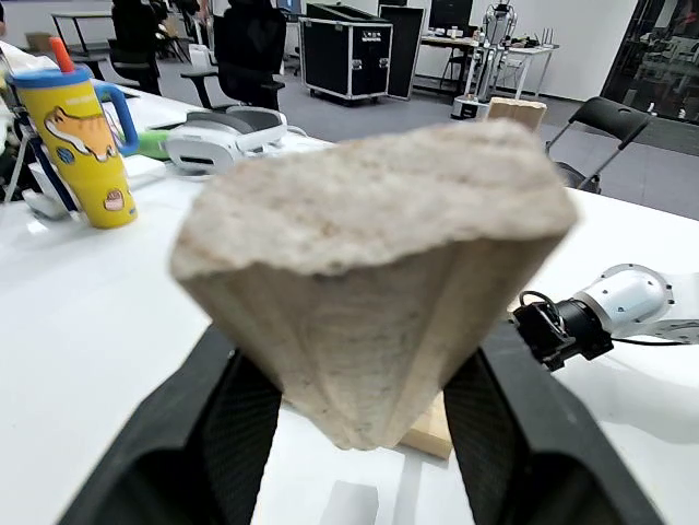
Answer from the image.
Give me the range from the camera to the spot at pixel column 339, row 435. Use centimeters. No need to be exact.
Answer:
12cm.
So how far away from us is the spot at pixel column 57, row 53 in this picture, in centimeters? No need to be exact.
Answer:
41cm.
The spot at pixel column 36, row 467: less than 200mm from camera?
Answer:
No.
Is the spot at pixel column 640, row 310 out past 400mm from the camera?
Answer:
No.
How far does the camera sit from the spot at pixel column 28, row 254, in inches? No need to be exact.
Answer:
18in.
